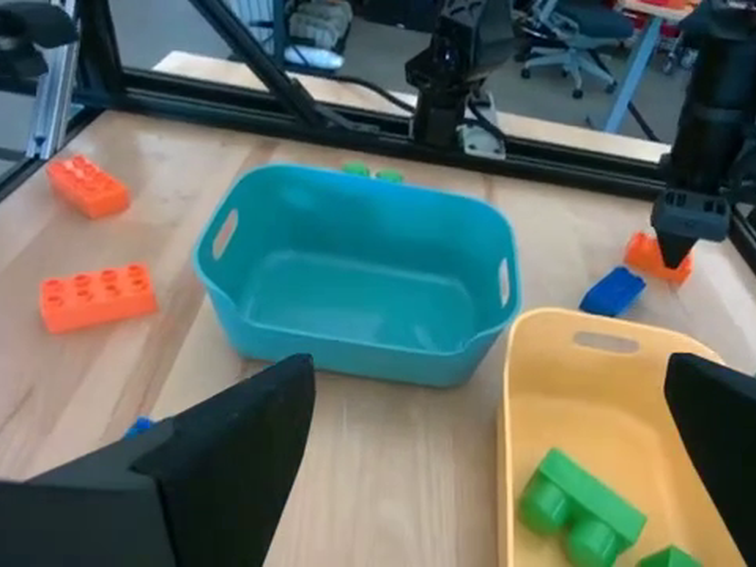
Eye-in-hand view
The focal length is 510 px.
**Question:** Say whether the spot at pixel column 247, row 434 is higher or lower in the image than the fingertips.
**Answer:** Lower

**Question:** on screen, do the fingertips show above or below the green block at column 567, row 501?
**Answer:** Above

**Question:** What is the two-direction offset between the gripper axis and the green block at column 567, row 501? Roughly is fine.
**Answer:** Right by 0.06 m, then down by 0.15 m

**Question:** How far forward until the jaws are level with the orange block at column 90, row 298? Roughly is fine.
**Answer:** About 0.20 m

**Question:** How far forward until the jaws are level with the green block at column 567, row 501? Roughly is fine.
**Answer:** About 0.12 m

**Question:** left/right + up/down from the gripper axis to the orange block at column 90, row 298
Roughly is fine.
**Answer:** Left by 0.24 m, then down by 0.07 m

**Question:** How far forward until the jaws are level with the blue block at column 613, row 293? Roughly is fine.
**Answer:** About 0.31 m

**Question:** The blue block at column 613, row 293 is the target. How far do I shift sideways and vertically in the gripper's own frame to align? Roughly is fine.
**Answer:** Right by 0.14 m, then down by 0.11 m

